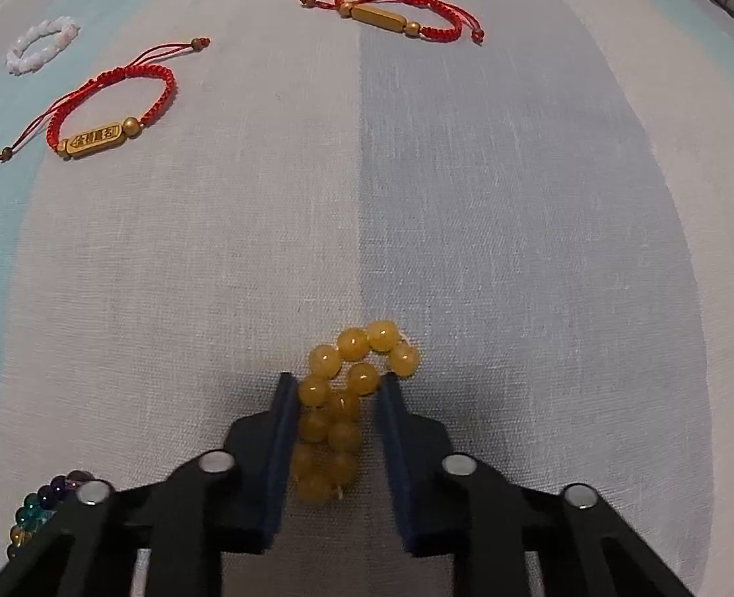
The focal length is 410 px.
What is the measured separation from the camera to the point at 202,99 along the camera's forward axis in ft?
0.500

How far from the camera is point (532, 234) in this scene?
139 mm

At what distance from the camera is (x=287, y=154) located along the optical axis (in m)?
0.144

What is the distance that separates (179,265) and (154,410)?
0.050 metres

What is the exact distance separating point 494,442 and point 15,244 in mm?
204

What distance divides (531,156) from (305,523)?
15.7 centimetres

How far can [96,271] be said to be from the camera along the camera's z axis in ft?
0.412

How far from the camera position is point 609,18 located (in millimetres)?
211

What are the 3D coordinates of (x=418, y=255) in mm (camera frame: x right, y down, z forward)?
(17, -14, 133)

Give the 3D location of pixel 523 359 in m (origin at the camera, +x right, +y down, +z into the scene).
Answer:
(0.051, 0.020, 0.124)

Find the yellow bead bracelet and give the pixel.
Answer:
[341,405]

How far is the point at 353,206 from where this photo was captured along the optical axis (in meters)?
0.138

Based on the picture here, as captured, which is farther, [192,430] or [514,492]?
[192,430]

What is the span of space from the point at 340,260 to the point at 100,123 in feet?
0.436

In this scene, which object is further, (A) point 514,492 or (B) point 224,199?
(B) point 224,199

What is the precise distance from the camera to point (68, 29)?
6.88 inches

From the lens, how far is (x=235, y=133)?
5.75 inches

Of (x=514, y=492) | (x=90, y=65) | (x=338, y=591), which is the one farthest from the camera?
(x=90, y=65)
